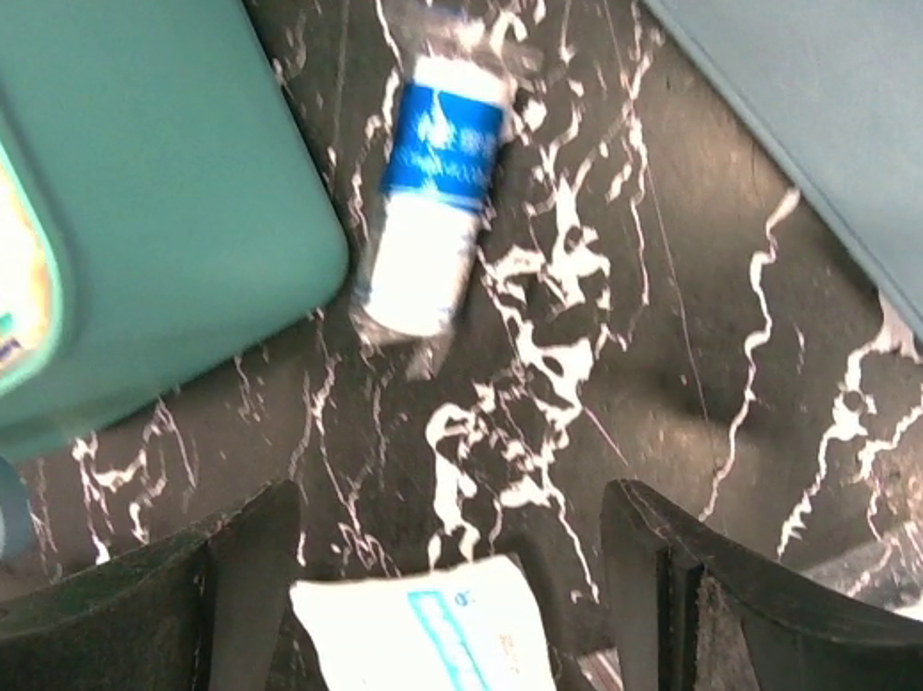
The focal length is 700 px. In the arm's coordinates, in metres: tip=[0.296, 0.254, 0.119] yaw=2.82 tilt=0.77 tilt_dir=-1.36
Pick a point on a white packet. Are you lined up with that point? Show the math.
White packet: pixel (436, 656)
Going straight down, the gripper lands at: (588, 399)
Error right in the image ≈ -0.051 m
Error up in the image ≈ -0.104 m
Image right, in the arm's axes = (cos(yaw), sin(yaw)) = (cos(2.82), sin(2.82)) = (-0.949, 0.316)
Image up, in the arm's axes = (-sin(yaw), cos(yaw)) = (-0.316, -0.949)
Move = error right · image right + error up · image up = -0.051 · (-0.949, 0.316) + (-0.104) · (-0.316, -0.949) = (0.081, 0.083) m
Goal = tip + move = (0.296, 0.254) + (0.081, 0.083) = (0.377, 0.337) m
Distance to move = √(0.081² + 0.083²) = 0.116 m
Lined up (within 0.02 m)? 0.116 ≥ 0.02, so no
